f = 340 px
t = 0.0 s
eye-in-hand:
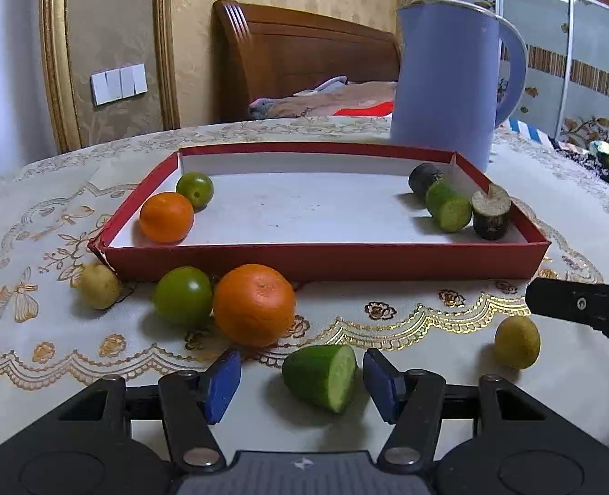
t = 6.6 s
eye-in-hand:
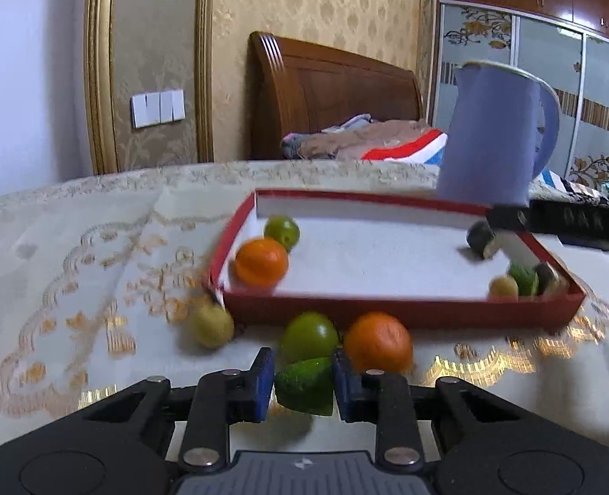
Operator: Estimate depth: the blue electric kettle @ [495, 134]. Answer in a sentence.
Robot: From where the picture was taken, the blue electric kettle @ [495, 134] is about 398 mm away.
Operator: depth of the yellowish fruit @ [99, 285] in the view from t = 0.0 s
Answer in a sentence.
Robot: The camera sees the yellowish fruit @ [99, 285] in the view from t = 0.0 s at a depth of 182 mm.
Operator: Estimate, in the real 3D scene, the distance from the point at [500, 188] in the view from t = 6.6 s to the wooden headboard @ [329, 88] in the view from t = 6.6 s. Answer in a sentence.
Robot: The Euclidean distance from the point at [500, 188] in the view from t = 6.6 s to the wooden headboard @ [329, 88] in the view from t = 6.6 s measures 1188 mm.
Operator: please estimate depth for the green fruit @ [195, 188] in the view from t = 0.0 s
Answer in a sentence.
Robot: The green fruit @ [195, 188] in the view from t = 0.0 s appears at a camera distance of 284 mm.
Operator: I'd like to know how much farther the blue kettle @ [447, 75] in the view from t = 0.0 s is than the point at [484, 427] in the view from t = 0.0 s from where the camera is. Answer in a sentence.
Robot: Measured from the camera, the blue kettle @ [447, 75] in the view from t = 0.0 s sits behind the point at [484, 427] in the view from t = 0.0 s by 297 mm.
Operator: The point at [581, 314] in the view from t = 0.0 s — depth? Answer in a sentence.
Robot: From where the picture was taken, the point at [581, 314] in the view from t = 0.0 s is about 115 mm away.
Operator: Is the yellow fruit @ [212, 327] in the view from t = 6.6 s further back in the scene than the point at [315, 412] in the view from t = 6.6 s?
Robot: Yes.
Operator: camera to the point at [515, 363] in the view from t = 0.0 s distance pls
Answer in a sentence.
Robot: Measured from the camera, the point at [515, 363] in the view from t = 0.0 s is 154 mm away.
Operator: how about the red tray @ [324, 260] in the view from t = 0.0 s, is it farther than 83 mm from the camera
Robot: Yes.
